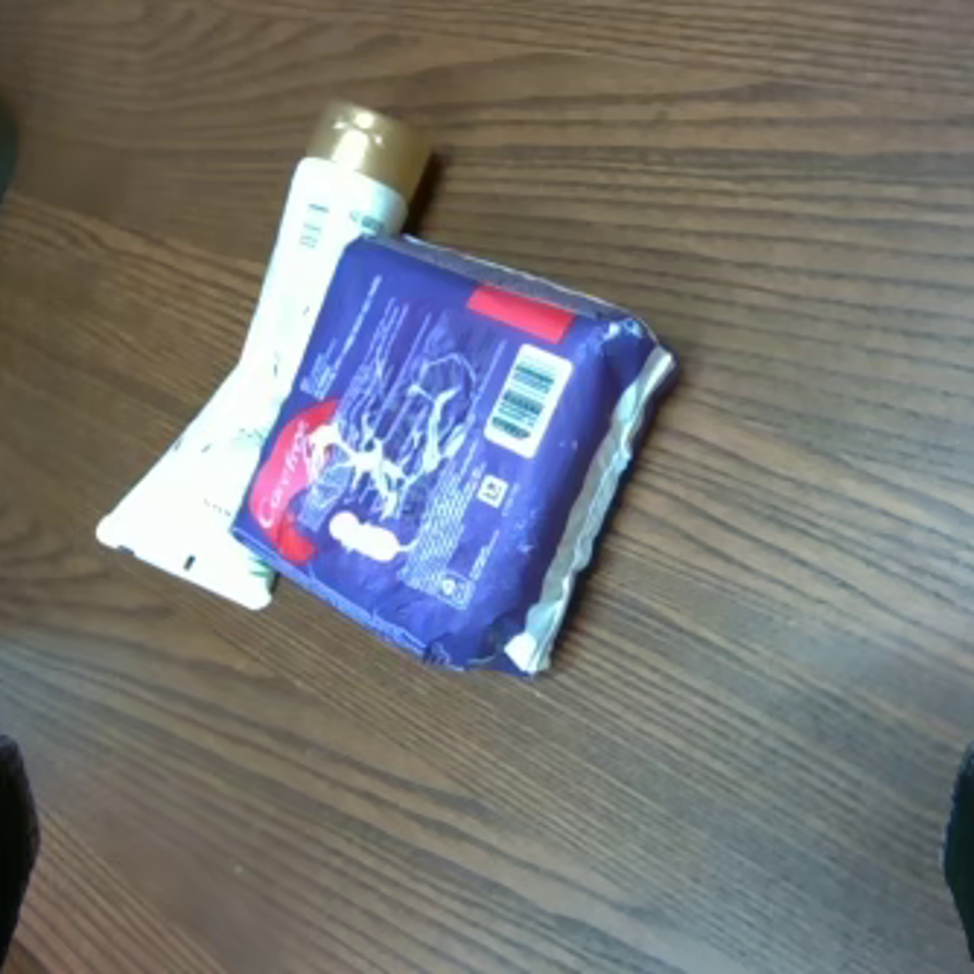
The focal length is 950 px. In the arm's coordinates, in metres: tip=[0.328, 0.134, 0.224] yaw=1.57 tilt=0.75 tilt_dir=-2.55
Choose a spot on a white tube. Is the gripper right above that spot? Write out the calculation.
White tube: pixel (360, 173)
Spot straight below the gripper: (825, 668)
Gap right in the picture: about -0.159 m
Gap up in the picture: about 0.188 m
Picture right, in the arm's axes = (cos(yaw), sin(yaw)) = (cos(1.57), sin(1.57)) = (0.001, 1.000)
Picture up, in the arm's axes = (-sin(yaw), cos(yaw)) = (-1.000, 0.001)
Move = gap right * picture right + gap up * picture up = -0.159 * (0.001, 1.000) + 0.188 * (-1.000, 0.001) = (-0.188, -0.159) m
Target = tip + move = (0.328, 0.134) + (-0.188, -0.159) = (0.140, -0.025) m
Length of the move = sqrt((-0.188)^2 + (-0.159)^2) = 0.246 m
Lined up (within 0.02 m)? 0.246 >= 0.02, so no
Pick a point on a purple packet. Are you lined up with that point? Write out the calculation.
Purple packet: pixel (465, 418)
Spot straight below the gripper: (825, 668)
Gap right in the picture: about -0.100 m
Gap up in the picture: about 0.080 m
Picture right, in the arm's axes = (cos(yaw), sin(yaw)) = (cos(1.57), sin(1.57)) = (0.001, 1.000)
Picture up, in the arm's axes = (-sin(yaw), cos(yaw)) = (-1.000, 0.001)
Move = gap right * picture right + gap up * picture up = -0.100 * (0.001, 1.000) + 0.080 * (-1.000, 0.001) = (-0.080, -0.100) m
Target = tip + move = (0.328, 0.134) + (-0.080, -0.100) = (0.248, 0.034) m
Length of the move = sqrt((-0.080)^2 + (-0.100)^2) = 0.128 m
Lined up (within 0.02 m)? 0.128 >= 0.02, so no
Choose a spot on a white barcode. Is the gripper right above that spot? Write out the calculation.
White barcode: pixel (540, 371)
Spot straight below the gripper: (825, 668)
Gap right in the picture: about -0.073 m
Gap up in the picture: about 0.093 m
Picture right, in the arm's axes = (cos(yaw), sin(yaw)) = (cos(1.57), sin(1.57)) = (0.001, 1.000)
Picture up, in the arm's axes = (-sin(yaw), cos(yaw)) = (-1.000, 0.001)
Move = gap right * picture right + gap up * picture up = -0.073 * (0.001, 1.000) + 0.093 * (-1.000, 0.001) = (-0.093, -0.073) m
Target = tip + move = (0.328, 0.134) + (-0.093, -0.073) = (0.235, 0.061) m
Length of the move = sqrt((-0.093)^2 + (-0.073)^2) = 0.118 m
Lined up (within 0.02 m)? 0.118 >= 0.02, so no
